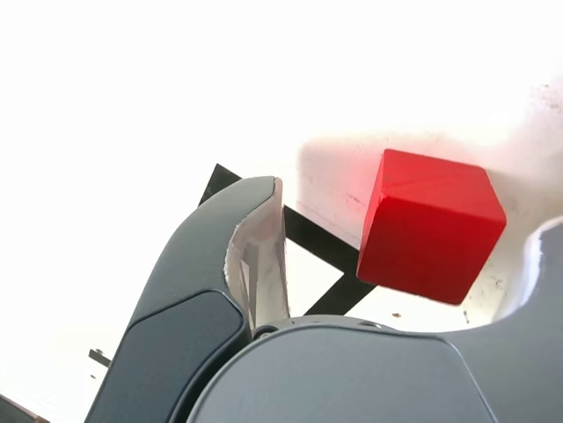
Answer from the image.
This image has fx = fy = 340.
The red cube seen at column 431, row 225 — depth?
around 10.7 cm
The spot at pixel column 288, row 220 — depth?
around 18.0 cm
The spot at pixel column 54, row 284 — depth?
around 28.8 cm
The spot at pixel column 80, row 23 — depth?
around 15.5 cm
The spot at pixel column 46, row 105 — depth?
around 18.6 cm
The spot at pixel column 62, row 296 — depth?
around 29.5 cm
The spot at pixel column 288, row 220 to the red cube seen at column 431, row 225, how far?
around 8.4 cm
How far into the scene is the spot at pixel column 17, row 39, counting from the camera?
around 16.9 cm
